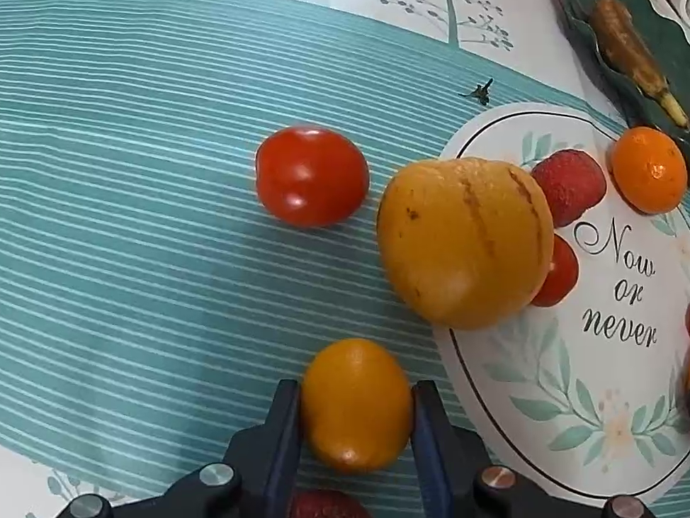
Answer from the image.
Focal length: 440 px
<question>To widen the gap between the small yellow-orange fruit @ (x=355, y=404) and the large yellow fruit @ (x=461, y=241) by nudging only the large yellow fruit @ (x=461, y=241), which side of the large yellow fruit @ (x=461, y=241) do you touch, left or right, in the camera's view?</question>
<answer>left</answer>
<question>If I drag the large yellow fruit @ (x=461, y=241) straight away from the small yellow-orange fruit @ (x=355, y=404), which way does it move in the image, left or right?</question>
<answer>right</answer>
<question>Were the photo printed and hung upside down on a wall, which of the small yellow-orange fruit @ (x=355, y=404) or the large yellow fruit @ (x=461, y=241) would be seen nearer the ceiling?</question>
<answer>the small yellow-orange fruit</answer>
